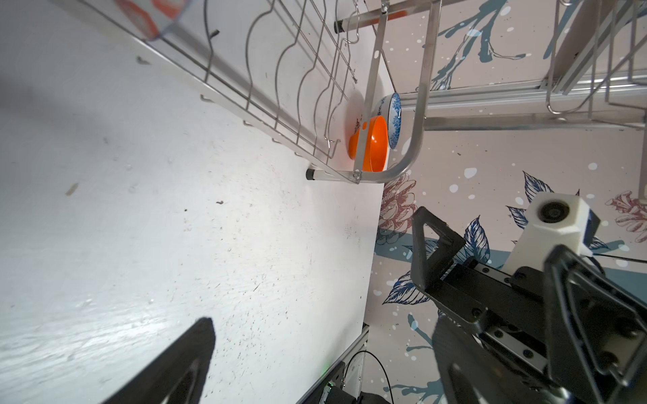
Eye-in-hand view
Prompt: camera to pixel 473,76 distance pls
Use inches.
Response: 25.8 in

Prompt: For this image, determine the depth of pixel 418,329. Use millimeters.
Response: 685 mm

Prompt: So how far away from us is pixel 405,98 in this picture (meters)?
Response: 0.790 m

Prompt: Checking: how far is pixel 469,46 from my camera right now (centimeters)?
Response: 56.8 cm

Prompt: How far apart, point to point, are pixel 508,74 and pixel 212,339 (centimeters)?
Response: 84.3 cm

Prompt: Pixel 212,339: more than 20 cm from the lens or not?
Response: no

